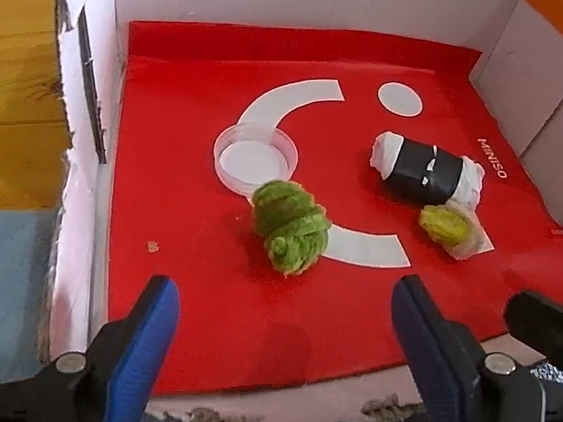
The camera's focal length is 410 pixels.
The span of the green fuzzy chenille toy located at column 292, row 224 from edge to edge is 2.8cm.
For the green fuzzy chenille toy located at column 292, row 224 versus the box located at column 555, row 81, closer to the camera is the green fuzzy chenille toy.
